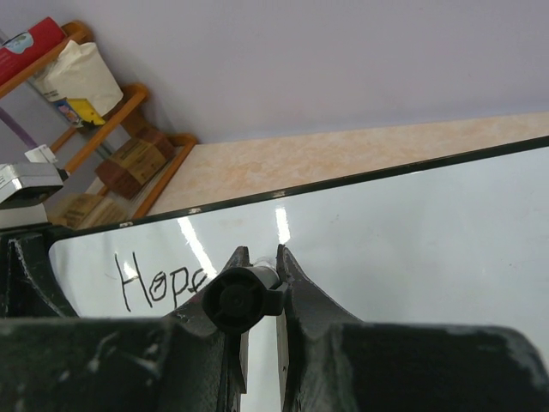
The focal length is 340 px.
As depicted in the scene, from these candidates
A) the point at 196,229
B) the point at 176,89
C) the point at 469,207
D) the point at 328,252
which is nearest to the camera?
the point at 469,207

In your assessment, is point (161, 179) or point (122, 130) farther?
point (122, 130)

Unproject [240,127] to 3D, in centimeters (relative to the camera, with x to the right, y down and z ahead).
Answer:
(-7.0, -17.0, 70.3)

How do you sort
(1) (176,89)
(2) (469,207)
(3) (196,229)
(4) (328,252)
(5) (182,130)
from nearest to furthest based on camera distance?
(2) (469,207)
(4) (328,252)
(3) (196,229)
(1) (176,89)
(5) (182,130)

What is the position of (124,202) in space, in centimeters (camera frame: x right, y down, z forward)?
(-31.6, -1.2, 70.8)

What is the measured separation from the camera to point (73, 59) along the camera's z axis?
0.576m

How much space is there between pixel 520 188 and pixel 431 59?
0.367 m

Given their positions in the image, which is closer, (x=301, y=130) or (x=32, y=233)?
(x=32, y=233)

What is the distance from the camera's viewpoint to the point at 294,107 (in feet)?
2.032

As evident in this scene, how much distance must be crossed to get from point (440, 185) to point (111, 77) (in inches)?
25.84

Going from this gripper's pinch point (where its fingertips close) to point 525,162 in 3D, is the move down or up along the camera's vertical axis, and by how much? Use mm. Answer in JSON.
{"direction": "up", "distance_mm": 45}

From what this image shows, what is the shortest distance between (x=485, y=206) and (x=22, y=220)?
0.357 m

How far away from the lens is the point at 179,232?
25.4 cm

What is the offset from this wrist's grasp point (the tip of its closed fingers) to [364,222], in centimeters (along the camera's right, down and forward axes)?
(6.0, -1.1, 6.1)

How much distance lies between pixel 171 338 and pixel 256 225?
0.641 ft

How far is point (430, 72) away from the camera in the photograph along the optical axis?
1.599 ft

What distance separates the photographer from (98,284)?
11.02 inches

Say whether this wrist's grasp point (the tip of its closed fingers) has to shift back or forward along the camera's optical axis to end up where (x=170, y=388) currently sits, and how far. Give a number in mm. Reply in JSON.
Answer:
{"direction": "back", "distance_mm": 109}

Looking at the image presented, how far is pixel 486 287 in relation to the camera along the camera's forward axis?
18.9 cm

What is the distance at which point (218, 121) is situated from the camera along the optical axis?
711mm

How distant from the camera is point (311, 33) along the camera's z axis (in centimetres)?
49.8

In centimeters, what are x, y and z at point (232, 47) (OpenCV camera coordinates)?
(-6.9, -26.9, 55.8)

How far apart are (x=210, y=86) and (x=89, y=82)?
8.49 inches

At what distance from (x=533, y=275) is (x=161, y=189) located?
0.640 metres

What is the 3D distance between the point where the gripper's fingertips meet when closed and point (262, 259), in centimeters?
8.3

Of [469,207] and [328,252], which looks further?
[328,252]

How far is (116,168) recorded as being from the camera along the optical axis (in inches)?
27.37
